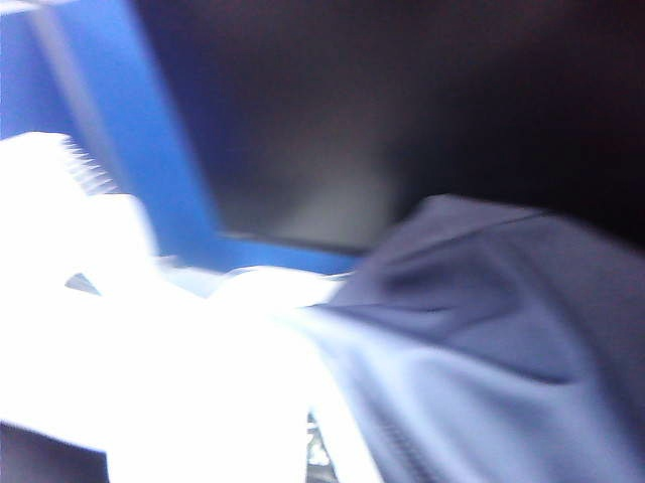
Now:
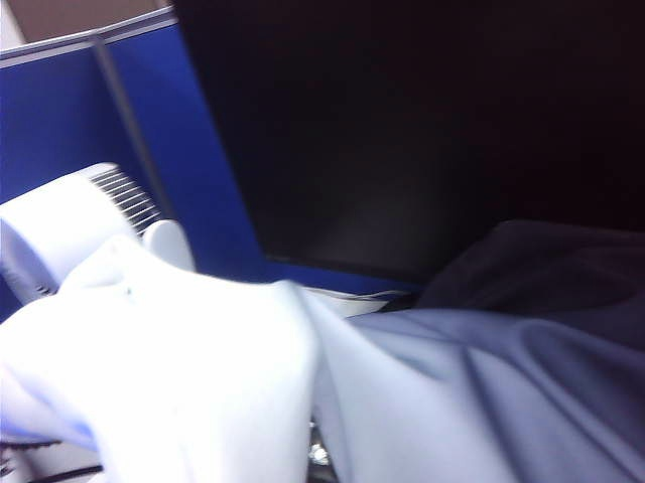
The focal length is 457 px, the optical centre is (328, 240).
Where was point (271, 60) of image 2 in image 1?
[225, 21]
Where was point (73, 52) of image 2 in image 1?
[16, 14]
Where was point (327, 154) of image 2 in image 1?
[285, 124]
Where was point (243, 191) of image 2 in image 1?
[198, 164]
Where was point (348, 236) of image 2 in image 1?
[307, 212]
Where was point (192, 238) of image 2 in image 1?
[148, 216]
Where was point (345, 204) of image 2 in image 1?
[304, 178]
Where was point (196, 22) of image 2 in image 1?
out of view
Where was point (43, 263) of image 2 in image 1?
out of view
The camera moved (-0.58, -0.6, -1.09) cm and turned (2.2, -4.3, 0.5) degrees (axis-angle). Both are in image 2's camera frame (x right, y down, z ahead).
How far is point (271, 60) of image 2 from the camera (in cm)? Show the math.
Same point in image 1: (225, 21)
Lens distortion: small
With the camera's turn undone = (225, 21) rotated by (-2.2, 4.3, -0.5) degrees = (260, 46)
Shift in y = 46 − 60 = -14 px
Pixels from centre = 46 − 240 = -194 px
Depth = (focal length × move down − pixels from centre × move ahead) ÷ shift = (457 × (-0.6) − (-194) × (-1.09)) ÷ (-14) = (-274.2 − 211.46) ÷ (-14) = -485.66 ÷ (-14) = 34.7 cm
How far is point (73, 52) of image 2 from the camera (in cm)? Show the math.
Same point in image 1: (16, 14)
Lens distortion: small
With the camera's turn undone = (16, 14) rotated by (-2.2, 4.3, -0.5) degrees = (67, 48)
Shift in x = 67 − 73 = -6 px, too small to triangulate
Estimated depth ≈ 67.4 cm
